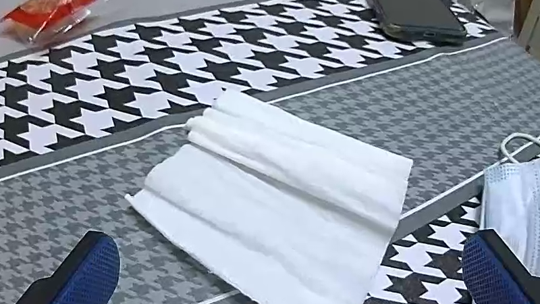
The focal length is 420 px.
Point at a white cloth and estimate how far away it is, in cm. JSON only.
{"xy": [287, 207], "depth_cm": 19.0}
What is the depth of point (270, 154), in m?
0.207
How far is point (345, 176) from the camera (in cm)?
19.2
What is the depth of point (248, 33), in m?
0.317
